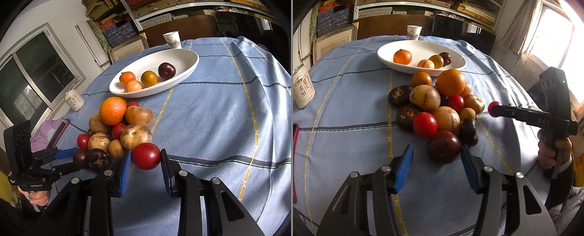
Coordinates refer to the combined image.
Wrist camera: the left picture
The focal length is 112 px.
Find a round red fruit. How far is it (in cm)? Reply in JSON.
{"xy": [146, 156], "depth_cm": 11.1}
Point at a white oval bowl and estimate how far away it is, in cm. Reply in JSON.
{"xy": [173, 58], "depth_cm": 31.3}
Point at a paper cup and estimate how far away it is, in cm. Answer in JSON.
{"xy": [171, 40], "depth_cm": 37.4}
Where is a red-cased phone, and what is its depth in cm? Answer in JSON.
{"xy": [59, 133], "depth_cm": 35.9}
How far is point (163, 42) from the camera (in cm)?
106.3
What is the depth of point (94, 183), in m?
0.064
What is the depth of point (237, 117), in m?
0.125
